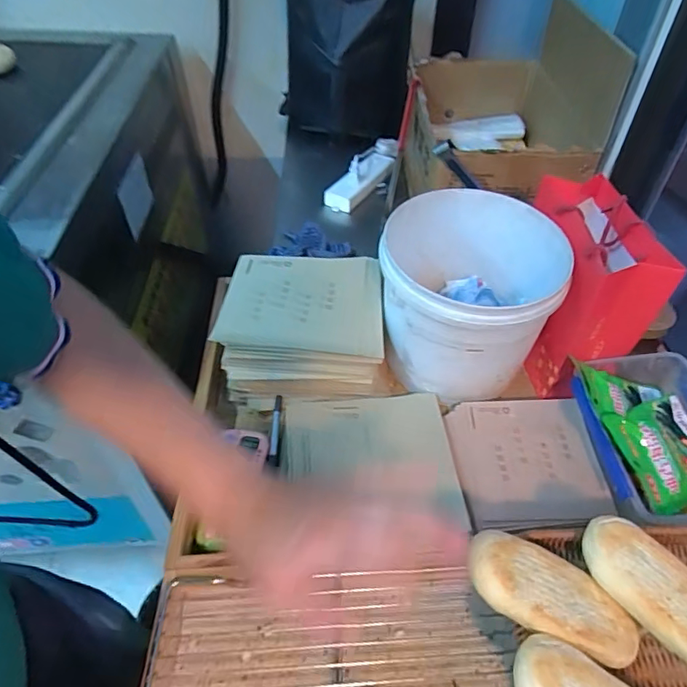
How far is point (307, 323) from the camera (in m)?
0.611
